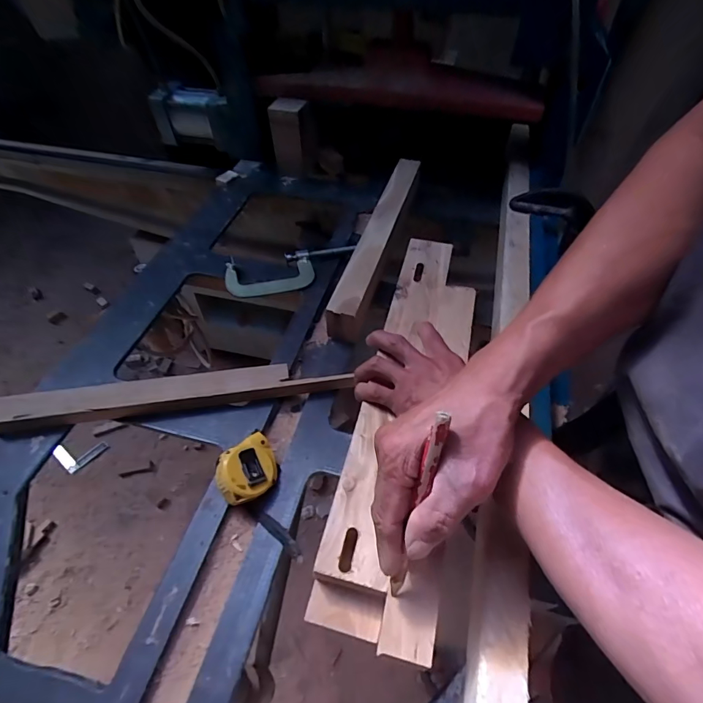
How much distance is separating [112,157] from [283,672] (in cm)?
127.0

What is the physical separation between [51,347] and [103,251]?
0.472 metres

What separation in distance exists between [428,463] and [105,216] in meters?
1.192

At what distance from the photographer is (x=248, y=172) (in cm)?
79.2

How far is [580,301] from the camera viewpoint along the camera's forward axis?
28.0cm

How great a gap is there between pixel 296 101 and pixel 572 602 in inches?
30.63

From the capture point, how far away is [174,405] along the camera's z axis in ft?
1.540

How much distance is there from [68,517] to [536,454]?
136.4 centimetres

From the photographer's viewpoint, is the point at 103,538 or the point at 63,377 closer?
the point at 63,377

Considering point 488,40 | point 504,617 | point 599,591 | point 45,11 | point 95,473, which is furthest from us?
point 95,473

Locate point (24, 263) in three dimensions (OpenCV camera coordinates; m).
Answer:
(-1.464, -0.396, 1.876)

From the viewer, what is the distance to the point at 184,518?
1.211 meters

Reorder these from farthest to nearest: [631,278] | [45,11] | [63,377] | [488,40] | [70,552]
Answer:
[70,552] → [45,11] → [488,40] → [63,377] → [631,278]

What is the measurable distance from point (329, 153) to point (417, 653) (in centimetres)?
76.8

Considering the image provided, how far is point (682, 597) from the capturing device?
0.184 m

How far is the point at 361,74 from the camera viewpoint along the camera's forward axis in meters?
0.658

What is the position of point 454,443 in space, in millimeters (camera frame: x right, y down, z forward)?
(62, 56, 254)

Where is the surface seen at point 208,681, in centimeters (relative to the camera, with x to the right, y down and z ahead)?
(-11.0, 25.3, 32.2)

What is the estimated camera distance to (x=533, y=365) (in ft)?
0.903

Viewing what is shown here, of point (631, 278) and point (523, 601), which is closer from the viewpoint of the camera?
point (631, 278)

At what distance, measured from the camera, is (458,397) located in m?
0.279

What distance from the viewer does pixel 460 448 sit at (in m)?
0.256

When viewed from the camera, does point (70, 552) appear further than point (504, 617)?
Yes
